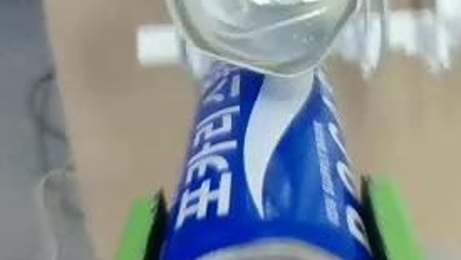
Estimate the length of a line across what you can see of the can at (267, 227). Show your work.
True span ≈ 4.3 cm
Edge pixels: (165, 241), (361, 215)
Apparent span = √((361 - 165)² + (241 - 215)²) = 198 px
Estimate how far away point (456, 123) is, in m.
0.323
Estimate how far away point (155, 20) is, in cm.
30.7
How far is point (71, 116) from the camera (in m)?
0.326
